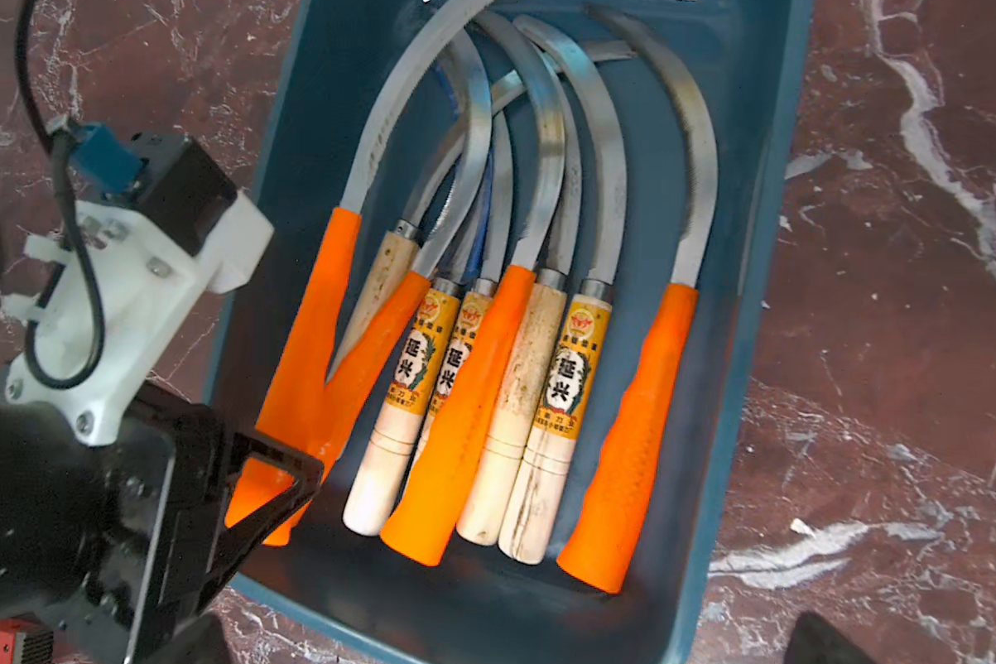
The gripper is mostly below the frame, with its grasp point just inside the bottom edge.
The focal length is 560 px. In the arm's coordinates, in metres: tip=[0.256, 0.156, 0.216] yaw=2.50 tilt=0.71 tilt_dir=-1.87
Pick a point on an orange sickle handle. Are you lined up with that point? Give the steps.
Orange sickle handle: pixel (315, 316)
Going straight down, the gripper lands at: (614, 517)
Offset right in the picture: about -0.143 m
Offset up in the picture: about 0.091 m
Picture right, in the arm's axes = (cos(yaw), sin(yaw)) = (cos(2.50), sin(2.50)) = (-0.801, 0.598)
Picture up, in the arm's axes = (-sin(yaw), cos(yaw)) = (-0.598, -0.801)
Move = offset right * picture right + offset up * picture up = -0.143 * (-0.801, 0.598) + 0.091 * (-0.598, -0.801) = (0.060, -0.158) m
Target = tip + move = (0.256, 0.156) + (0.060, -0.158) = (0.316, -0.002) m
Distance to move = sqrt(0.060^2 + (-0.158)^2) = 0.169 m
Lined up (within 0.02 m)? 0.169 >= 0.02, so no
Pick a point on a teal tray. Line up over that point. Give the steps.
Teal tray: pixel (789, 93)
Going straight down, the gripper lands at: (614, 517)
Offset right in the picture: about 0.080 m
Offset up in the picture: about 0.161 m
Picture right, in the arm's axes = (cos(yaw), sin(yaw)) = (cos(2.50), sin(2.50)) = (-0.801, 0.598)
Picture up, in the arm's axes = (-sin(yaw), cos(yaw)) = (-0.598, -0.801)
Move = offset right * picture right + offset up * picture up = 0.080 * (-0.801, 0.598) + 0.161 * (-0.598, -0.801) = (-0.160, -0.081) m
Target = tip + move = (0.256, 0.156) + (-0.160, -0.081) = (0.096, 0.075) m
Distance to move = sqrt((-0.160)^2 + (-0.081)^2) = 0.179 m
Already lined up (within 0.02 m)? 0.179 >= 0.02, so no
